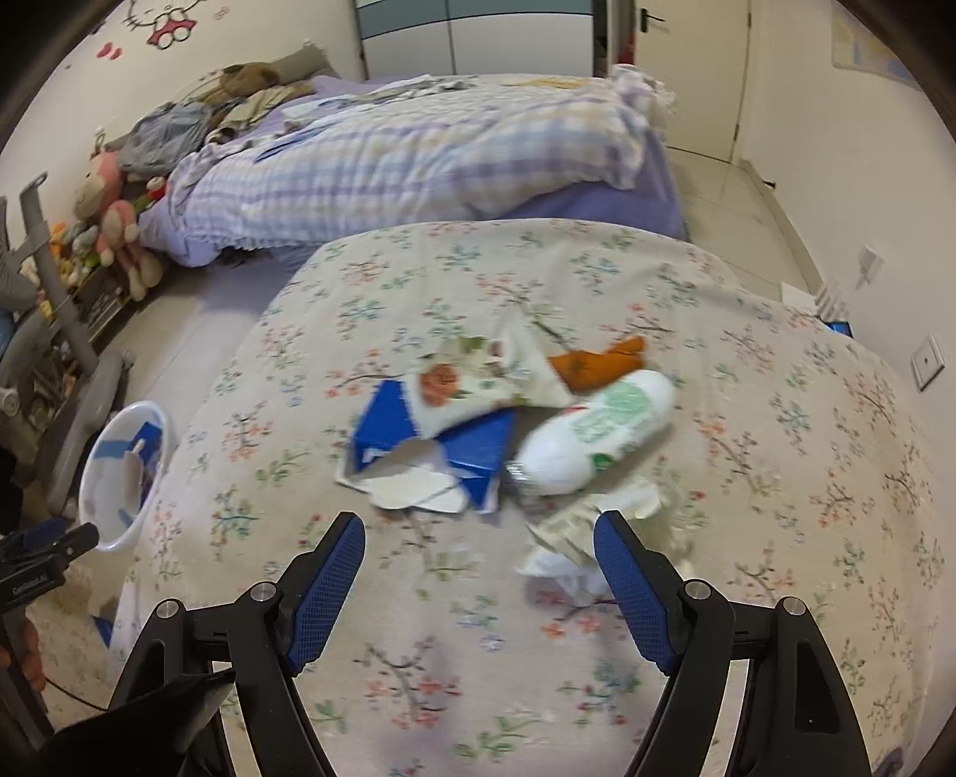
the white plastic bottle seen at [592, 435] width estimate (cm): 3.8
the white plastic bottle seen at [592, 435] depth (from camera) (cm): 18.7
